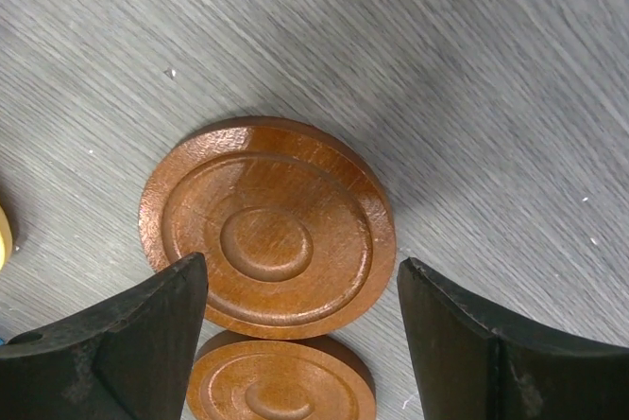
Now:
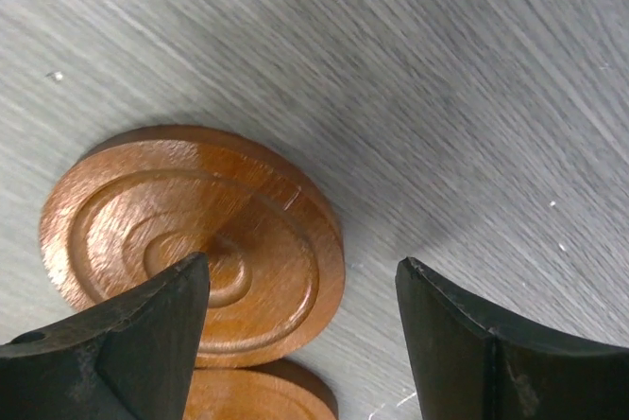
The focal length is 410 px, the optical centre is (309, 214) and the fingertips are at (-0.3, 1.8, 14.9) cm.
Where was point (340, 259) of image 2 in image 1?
[392, 240]
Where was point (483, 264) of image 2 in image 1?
[519, 254]
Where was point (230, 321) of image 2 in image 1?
[289, 294]
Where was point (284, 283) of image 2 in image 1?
[340, 260]
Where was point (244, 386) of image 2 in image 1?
[293, 360]
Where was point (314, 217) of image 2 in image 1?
[373, 199]
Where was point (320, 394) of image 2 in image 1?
[362, 374]
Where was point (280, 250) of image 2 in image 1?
[340, 228]
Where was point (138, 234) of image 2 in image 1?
[220, 208]
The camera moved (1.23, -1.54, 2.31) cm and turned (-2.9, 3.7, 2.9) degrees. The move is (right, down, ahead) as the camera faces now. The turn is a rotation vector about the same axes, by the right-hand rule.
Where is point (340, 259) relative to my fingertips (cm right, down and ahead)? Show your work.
Match in image 1: (392, 240)
Lens distortion: small
Corrected for the turn = (392, 240) rotated by (2.9, -3.7, -2.9) degrees = (365, 216)
Shift in y = 216 − 259 = -43 px
Pixels from centre = 216 − 214 = 2 px
Depth = (focal length × move down − pixels from centre × move ahead) ÷ shift = (410 × (-1.54) − 2 × 2.31) ÷ (-43) = (-631.4 − 4.62) ÷ (-43) = -636.02 ÷ (-43) = 14.8 cm
Right of the camera = (x − centre x) × depth ÷ focal length = (340 − 309) × 14.8 ÷ 410 = 1.1 cm
Down from the camera = (y − centre y) × depth ÷ focal length = (259 − 214) × 14.8 ÷ 410 = 1.6 cm
Offset = (right, down, depth) − fingertips = (1.1, 1.6, 14.8) − (-0.3, 1.8, 14.9) = (1.4, -0.2, -0.1) cm
Between the fingers? yes
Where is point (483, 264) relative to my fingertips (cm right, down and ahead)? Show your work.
Match in image 1: (519, 254)
Lens distortion: small
Corrected for the turn = (519, 254) rotated by (2.9, -3.7, -2.9) degrees = (487, 223)
Shift in y = 223 − 264 = -41 px
Pixels from centre = 223 − 214 = 9 px
Depth = (focal length × move down − pixels from centre × move ahead) ÷ shift = (410 × (-1.54) − 9 × 2.31) ÷ (-41) = (-631.4 − 20.79) ÷ (-41) = -652.19 ÷ (-41) = 15.9 cm
Right of the camera = (x − centre x) × depth ÷ focal length = (483 − 309) × 15.9 ÷ 410 = 6.7 cm
Down from the camera = (y − centre y) × depth ÷ focal length = (264 − 214) × 15.9 ÷ 410 = 1.9 cm
Offset = (right, down, depth) − fingertips = (6.7, 1.9, 15.9) − (-0.3, 1.8, 14.9) = (7.0, 0.1, 1.0) cm
Between the fingers? no
